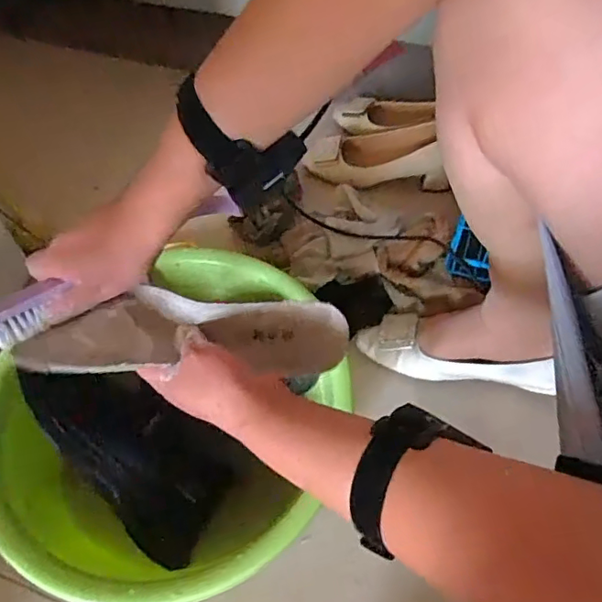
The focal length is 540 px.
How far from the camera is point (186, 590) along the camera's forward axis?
418 millimetres

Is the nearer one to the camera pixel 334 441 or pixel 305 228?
pixel 334 441

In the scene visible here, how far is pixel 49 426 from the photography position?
1.638ft

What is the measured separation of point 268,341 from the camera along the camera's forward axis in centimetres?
43.5

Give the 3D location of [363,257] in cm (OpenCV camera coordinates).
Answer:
(8.7, -6.0, 75.0)

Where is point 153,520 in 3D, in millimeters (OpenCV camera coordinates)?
(-137, 204, 496)

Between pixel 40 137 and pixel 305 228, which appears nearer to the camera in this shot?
pixel 305 228

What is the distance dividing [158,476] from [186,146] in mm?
315

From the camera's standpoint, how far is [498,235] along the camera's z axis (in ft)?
1.34

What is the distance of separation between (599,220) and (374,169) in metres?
0.55

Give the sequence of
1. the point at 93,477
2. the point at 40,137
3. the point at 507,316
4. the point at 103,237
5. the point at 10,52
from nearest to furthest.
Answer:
1. the point at 103,237
2. the point at 93,477
3. the point at 507,316
4. the point at 10,52
5. the point at 40,137

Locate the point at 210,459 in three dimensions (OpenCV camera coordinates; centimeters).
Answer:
(-9.0, 15.8, 53.3)

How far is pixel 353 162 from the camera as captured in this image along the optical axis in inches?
33.85

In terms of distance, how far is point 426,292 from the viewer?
0.70 metres

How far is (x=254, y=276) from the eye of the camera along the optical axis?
23.64 inches

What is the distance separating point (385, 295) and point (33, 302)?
17.73 inches

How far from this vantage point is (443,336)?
623mm

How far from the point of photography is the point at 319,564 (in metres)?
0.56

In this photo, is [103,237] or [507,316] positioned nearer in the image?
[103,237]

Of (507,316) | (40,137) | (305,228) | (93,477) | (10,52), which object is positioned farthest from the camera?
(40,137)

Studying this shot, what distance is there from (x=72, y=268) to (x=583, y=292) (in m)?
0.37

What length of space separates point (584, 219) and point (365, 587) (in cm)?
42.3

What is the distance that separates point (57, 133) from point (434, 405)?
4.240 ft
